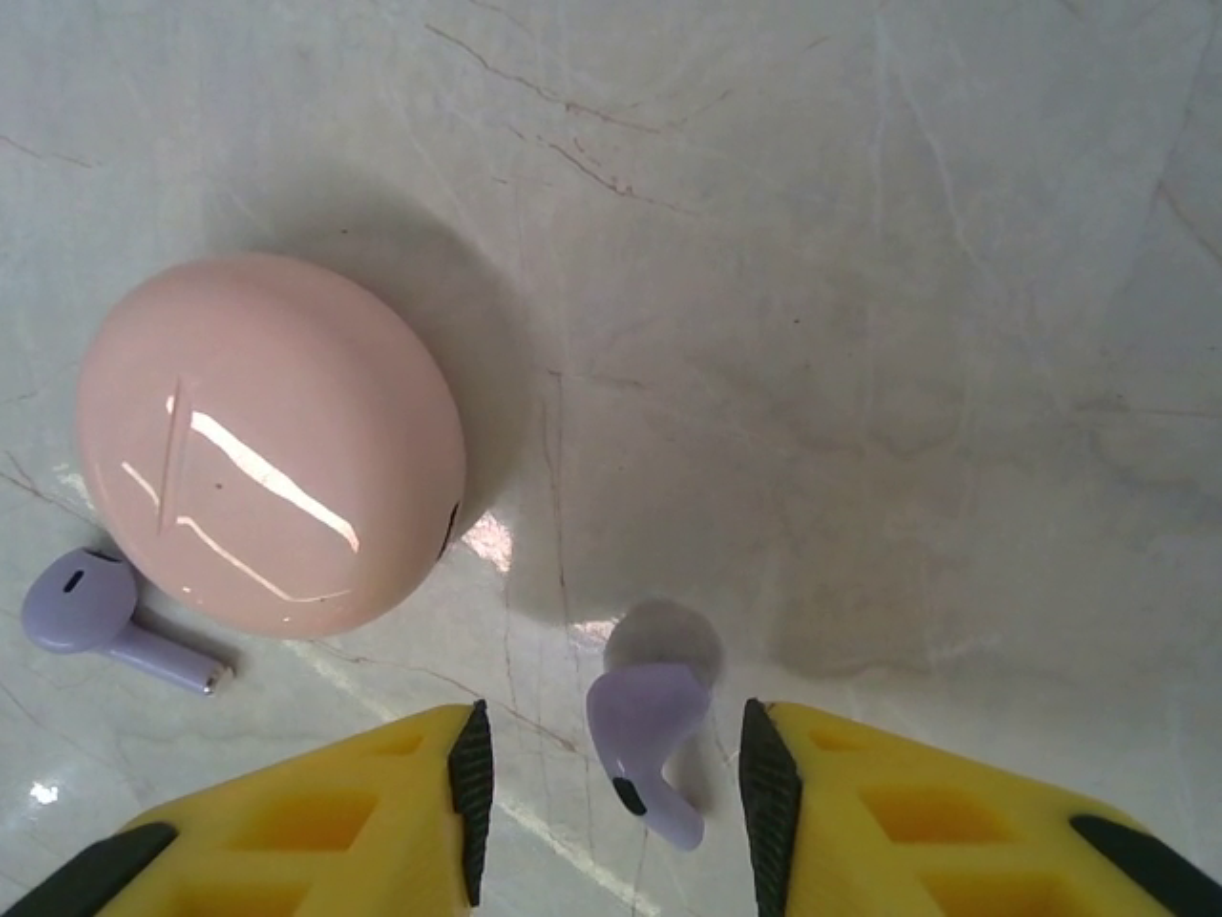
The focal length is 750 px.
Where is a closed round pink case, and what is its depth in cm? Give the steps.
Location: (268, 449)
Edges: (80, 433), (454, 526)
Span in the image = sqrt((454 - 80)^2 + (526 - 433)^2) = 385 px
True span ≈ 4.7 cm
Depth = focal length * true span / span in the image = 750 * 4.7 / 385 = 9.2 cm
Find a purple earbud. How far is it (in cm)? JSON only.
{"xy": [650, 726], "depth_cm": 9.9}
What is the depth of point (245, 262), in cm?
8.5
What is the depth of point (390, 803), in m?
0.066
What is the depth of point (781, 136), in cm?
8.1
